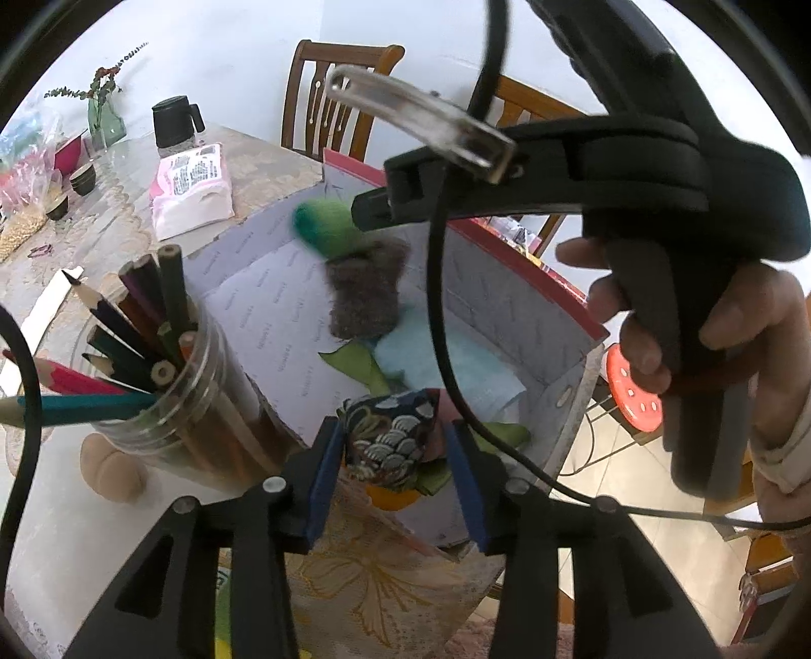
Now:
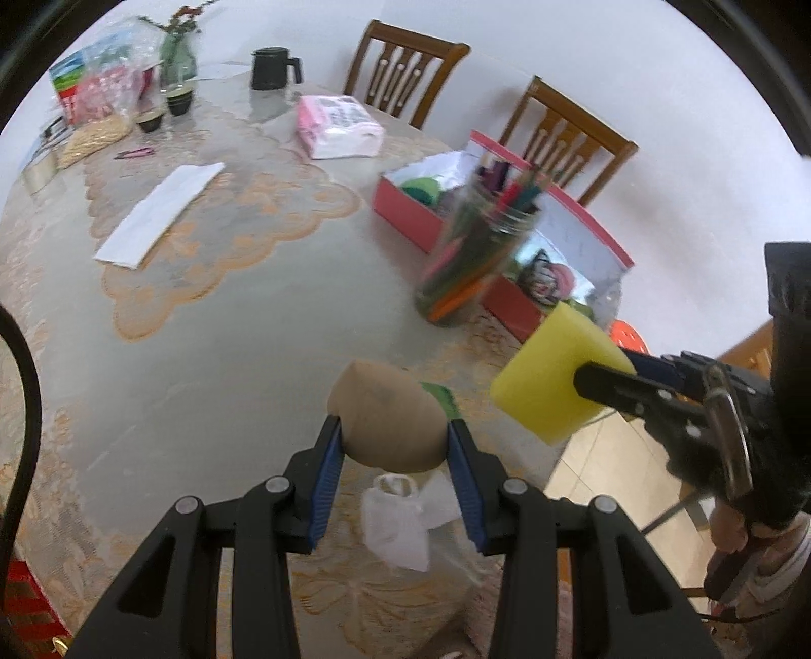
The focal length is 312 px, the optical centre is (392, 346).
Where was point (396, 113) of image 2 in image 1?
[336, 139]
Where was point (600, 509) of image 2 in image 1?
on the gripper
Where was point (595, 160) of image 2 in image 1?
hidden
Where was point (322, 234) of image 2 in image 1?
hidden
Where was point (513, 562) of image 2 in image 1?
on the gripper
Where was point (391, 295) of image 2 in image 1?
hidden
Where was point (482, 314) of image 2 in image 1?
hidden
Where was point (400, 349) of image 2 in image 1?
hidden
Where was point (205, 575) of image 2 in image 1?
on the gripper
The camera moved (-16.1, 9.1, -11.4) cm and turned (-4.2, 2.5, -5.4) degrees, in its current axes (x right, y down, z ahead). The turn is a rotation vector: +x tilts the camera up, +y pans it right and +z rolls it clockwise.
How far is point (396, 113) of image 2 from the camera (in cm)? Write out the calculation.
Match in image 1: (336, 139)
Lens distortion: too large to triangulate
Depth: about 88.9 cm
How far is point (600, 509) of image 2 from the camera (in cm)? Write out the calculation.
Match in image 1: it moves with the camera, so can't triangulate
Depth: about 6.1 cm
